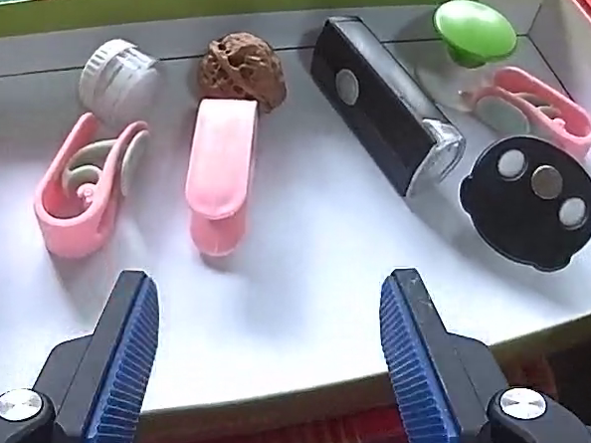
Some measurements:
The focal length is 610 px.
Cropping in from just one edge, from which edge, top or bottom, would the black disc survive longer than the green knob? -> Top
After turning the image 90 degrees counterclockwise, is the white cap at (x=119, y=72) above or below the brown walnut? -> Below
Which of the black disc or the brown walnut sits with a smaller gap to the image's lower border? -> The black disc
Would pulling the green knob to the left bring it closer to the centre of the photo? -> Yes
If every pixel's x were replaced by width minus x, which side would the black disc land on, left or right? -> Left
